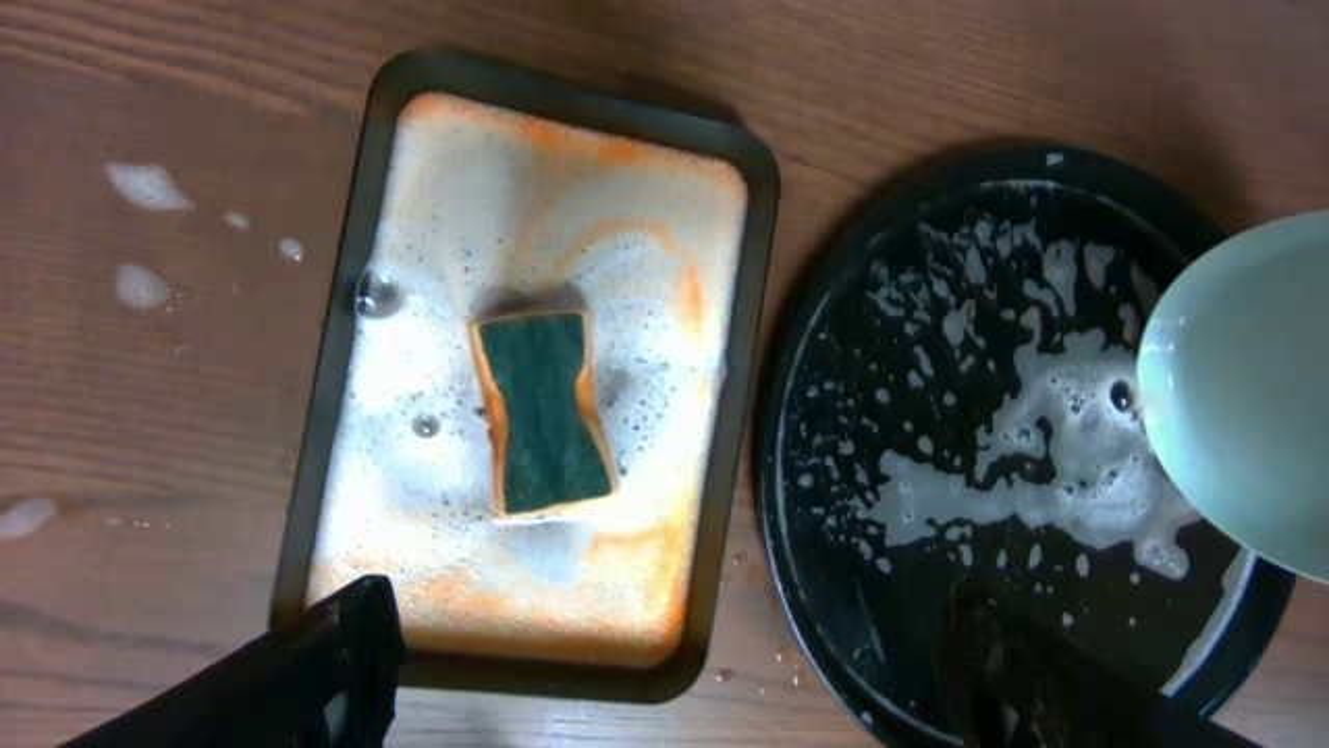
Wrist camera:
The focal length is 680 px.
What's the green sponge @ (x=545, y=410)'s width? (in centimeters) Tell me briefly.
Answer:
Something like 4.9 cm.
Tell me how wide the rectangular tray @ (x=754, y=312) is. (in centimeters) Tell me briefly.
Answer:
Probably around 20.3 cm.
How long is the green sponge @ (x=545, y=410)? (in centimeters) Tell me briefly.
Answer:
9.5 cm or so.
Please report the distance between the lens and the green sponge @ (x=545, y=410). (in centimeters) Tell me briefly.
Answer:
Approximately 30.3 cm.
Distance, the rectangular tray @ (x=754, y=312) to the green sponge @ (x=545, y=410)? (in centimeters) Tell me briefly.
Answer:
It's about 12.0 cm.
